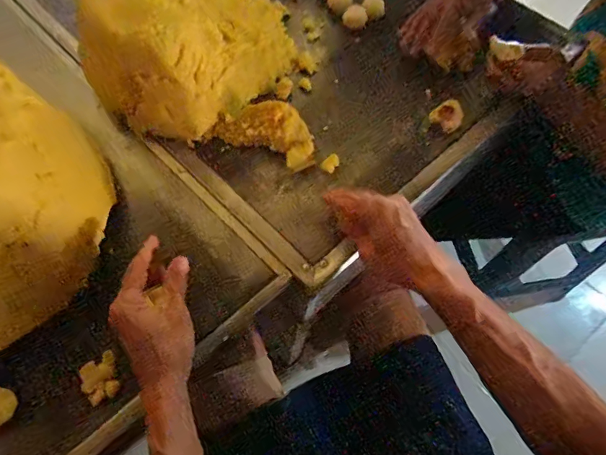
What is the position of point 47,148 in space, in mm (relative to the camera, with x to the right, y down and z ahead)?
(-260, -80, 410)

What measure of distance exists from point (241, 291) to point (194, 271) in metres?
0.059

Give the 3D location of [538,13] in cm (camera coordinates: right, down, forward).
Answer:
(38.8, -35.1, 72.1)

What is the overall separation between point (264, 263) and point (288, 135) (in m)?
0.176

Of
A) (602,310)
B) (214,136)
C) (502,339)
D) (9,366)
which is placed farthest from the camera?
(602,310)

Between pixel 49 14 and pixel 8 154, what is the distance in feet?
1.401

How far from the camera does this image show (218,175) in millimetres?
533

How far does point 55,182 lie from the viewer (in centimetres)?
41.1

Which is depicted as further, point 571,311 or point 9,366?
point 571,311

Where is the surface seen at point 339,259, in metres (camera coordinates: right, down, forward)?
(0.042, 0.039, 0.485)

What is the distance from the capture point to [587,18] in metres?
0.692

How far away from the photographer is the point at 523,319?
139.2cm

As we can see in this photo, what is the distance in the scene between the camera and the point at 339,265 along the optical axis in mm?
483

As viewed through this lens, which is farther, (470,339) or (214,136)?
(214,136)

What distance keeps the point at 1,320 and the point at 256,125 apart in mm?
357

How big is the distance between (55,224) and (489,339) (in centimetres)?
44.6

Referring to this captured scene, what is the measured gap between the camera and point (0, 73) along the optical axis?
417 millimetres

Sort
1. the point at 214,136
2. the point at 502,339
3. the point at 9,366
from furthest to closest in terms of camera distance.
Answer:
the point at 214,136
the point at 502,339
the point at 9,366

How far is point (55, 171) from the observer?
41.2 cm

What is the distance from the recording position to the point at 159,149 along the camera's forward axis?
0.554 m

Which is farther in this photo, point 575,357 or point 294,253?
point 575,357

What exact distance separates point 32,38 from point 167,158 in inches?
13.08

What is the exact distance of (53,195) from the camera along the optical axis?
16.01 inches
